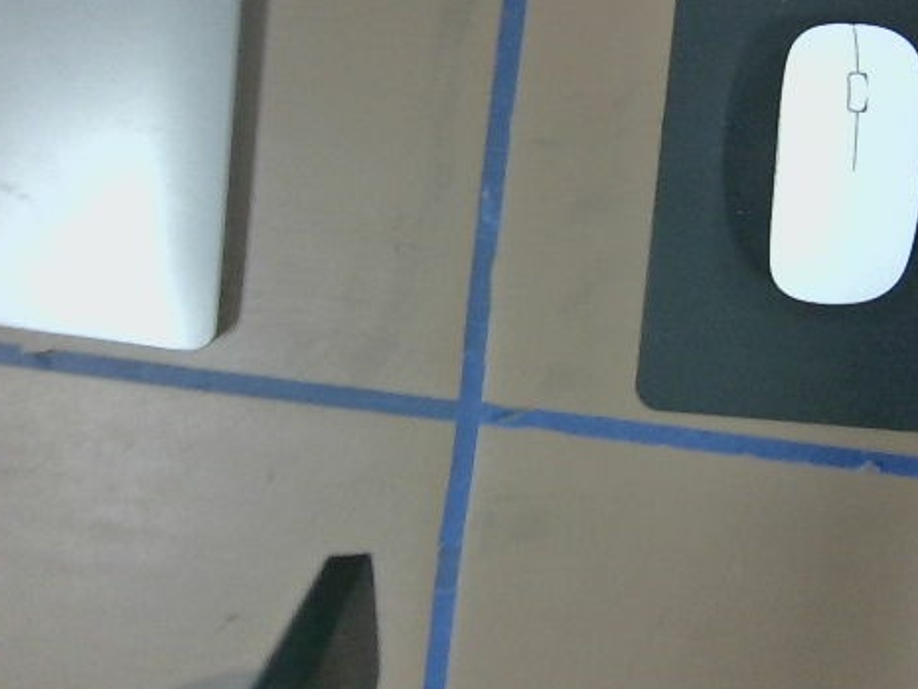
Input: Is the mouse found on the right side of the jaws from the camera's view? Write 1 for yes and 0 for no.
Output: 1
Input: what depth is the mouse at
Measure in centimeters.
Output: 35.7
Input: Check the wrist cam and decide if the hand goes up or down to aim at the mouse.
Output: up
